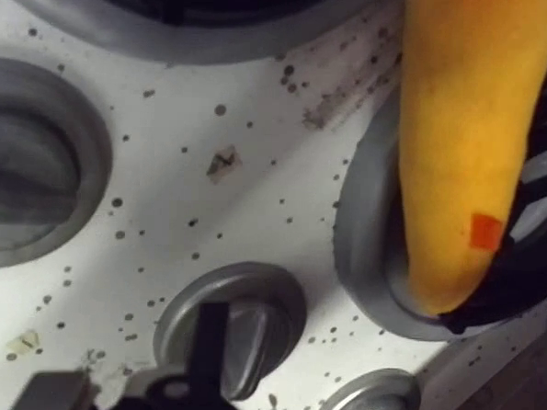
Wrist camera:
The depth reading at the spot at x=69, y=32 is 149 millimeters.
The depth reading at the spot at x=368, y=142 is 204 millimeters.
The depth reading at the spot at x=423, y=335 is 260 millimeters.
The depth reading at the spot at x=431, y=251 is 187 millimeters.
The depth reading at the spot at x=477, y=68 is 158 millimeters.
